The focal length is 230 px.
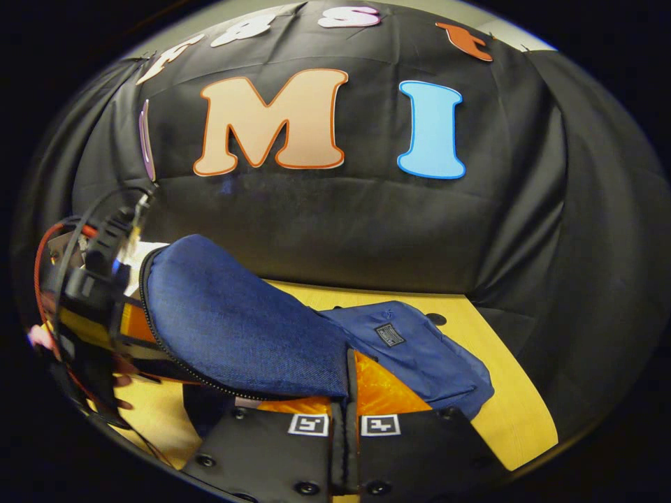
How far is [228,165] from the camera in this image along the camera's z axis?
0.49 metres

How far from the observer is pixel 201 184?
52.2cm

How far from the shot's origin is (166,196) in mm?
545

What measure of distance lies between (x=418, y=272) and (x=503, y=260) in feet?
0.90

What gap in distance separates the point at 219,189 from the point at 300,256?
30.6 cm

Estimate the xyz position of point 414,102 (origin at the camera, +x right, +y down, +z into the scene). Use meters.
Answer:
(0.188, -0.421, 0.414)

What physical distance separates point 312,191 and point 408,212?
238 millimetres

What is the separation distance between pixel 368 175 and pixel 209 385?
1.690 feet

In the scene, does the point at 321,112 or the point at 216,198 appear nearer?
the point at 321,112

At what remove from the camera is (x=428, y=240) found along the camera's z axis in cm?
53.5

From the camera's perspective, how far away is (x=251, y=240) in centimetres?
58.3

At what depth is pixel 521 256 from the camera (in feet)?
1.66

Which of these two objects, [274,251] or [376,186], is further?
[274,251]

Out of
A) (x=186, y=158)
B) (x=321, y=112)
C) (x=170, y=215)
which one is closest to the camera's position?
(x=321, y=112)

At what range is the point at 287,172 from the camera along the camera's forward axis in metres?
0.50

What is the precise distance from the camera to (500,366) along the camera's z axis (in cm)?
25.8

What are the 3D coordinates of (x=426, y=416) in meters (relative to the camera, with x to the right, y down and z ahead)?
(0.034, 0.072, 0.059)

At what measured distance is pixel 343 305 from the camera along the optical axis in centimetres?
52.2

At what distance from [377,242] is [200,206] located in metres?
0.51

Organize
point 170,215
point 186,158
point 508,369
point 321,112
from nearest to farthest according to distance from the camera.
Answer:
point 508,369 → point 321,112 → point 186,158 → point 170,215

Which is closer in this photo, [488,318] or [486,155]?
[486,155]

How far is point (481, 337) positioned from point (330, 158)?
1.817ft

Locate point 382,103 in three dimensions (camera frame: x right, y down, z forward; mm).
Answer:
(106, -406, 421)
